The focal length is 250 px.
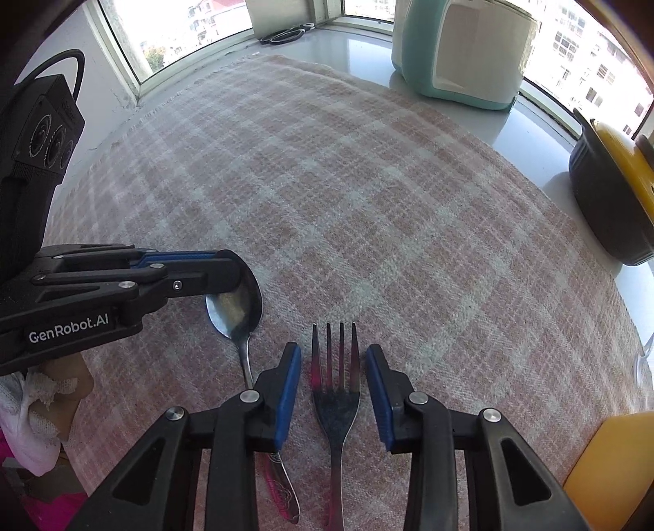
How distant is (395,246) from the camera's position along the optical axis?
14.4cm

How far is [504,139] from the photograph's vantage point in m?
0.18

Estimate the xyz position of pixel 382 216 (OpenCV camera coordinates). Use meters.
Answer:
(0.033, -0.043, 0.151)

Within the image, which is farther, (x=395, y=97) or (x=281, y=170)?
(x=395, y=97)

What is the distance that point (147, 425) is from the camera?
116mm

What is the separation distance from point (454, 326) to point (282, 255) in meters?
0.11

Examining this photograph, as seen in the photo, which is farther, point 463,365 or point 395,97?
point 395,97

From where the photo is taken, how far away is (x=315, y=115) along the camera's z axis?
7.59 inches

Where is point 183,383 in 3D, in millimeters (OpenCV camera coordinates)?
(-89, 60, 126)

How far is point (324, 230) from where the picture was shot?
151 millimetres

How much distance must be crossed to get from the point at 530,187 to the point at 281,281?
0.719 feet

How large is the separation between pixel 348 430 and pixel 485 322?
3.83 inches

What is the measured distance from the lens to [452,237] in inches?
5.62

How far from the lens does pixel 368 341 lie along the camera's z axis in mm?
127

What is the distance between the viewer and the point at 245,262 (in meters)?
0.15

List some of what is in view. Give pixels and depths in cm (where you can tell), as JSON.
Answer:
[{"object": "yellow container", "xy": [605, 470]}, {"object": "fork", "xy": [337, 407], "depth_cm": 11.7}, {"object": "yellow lid", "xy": [623, 155]}, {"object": "plaid cloth", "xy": [368, 213], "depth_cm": 15.3}, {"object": "teal appliance", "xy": [458, 53]}, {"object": "spoon", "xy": [237, 311], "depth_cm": 13.3}]

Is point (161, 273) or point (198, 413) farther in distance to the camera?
point (161, 273)
